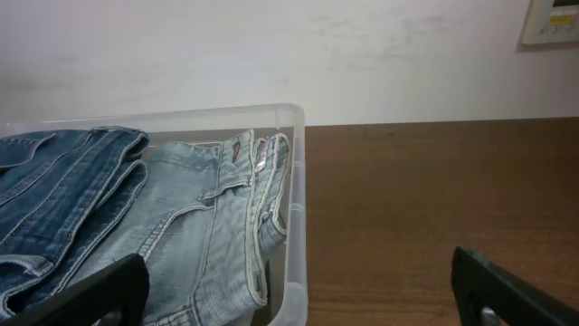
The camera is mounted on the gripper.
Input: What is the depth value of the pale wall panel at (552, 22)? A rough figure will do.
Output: 47cm
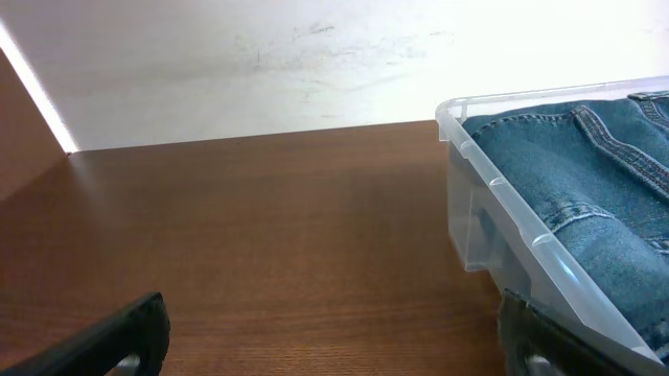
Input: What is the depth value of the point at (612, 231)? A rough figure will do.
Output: 15cm
